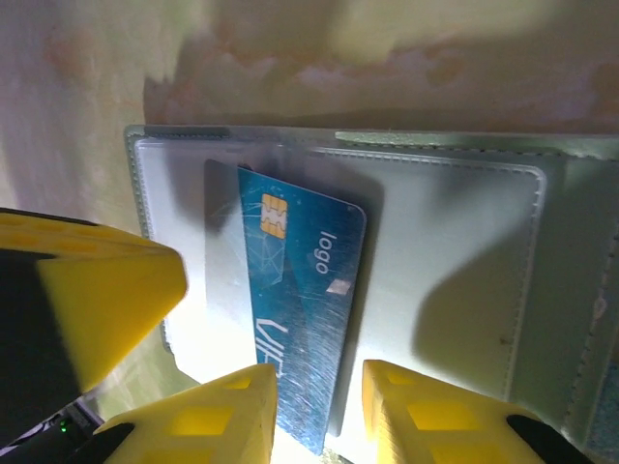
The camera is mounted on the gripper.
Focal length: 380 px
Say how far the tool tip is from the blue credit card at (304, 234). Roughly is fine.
4 centimeters.

